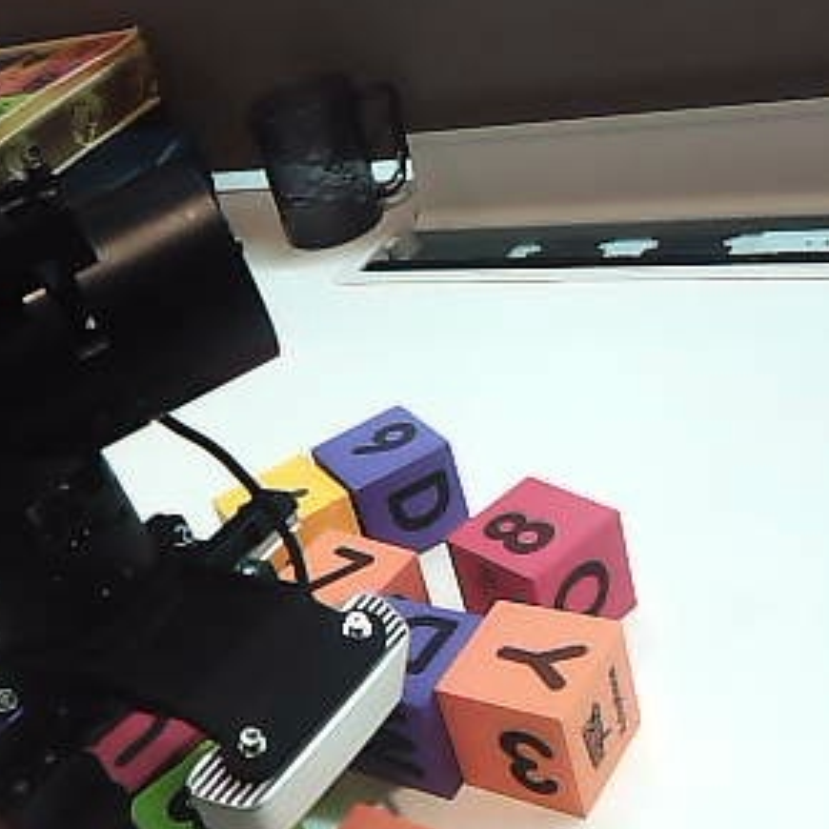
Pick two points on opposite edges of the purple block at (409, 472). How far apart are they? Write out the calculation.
Real size ≈ 5.2 cm
Opposite edges: (355, 510), (447, 447)
Size in the image = sqrt((447 - 355)^2 + (510 - 447)^2) = 112 px
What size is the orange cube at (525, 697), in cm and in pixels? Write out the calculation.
Real size ≈ 7.4 cm
Opposite edges: (447, 673), (636, 731)
Size in the image = sqrt((636 - 447)^2 + (731 - 673)^2) = 198 px
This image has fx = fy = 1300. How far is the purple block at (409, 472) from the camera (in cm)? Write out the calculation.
Depth = focal length * real size / size in the image = 1300 * 5.2 / 112 = 60.4 cm
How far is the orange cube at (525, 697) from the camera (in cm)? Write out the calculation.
Depth = focal length * real size / size in the image = 1300 * 7.4 / 198 = 48.6 cm
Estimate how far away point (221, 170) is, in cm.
103.9
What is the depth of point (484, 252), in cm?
84.8
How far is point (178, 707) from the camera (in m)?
0.337
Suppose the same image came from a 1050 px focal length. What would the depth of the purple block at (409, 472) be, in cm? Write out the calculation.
Depth = focal length * real size / size in the image = 1050 * 5.2 / 112 = 48.8 cm
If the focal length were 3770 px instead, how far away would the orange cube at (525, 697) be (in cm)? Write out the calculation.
Depth = focal length * real size / size in the image = 3770 * 7.4 / 198 = 140.9 cm
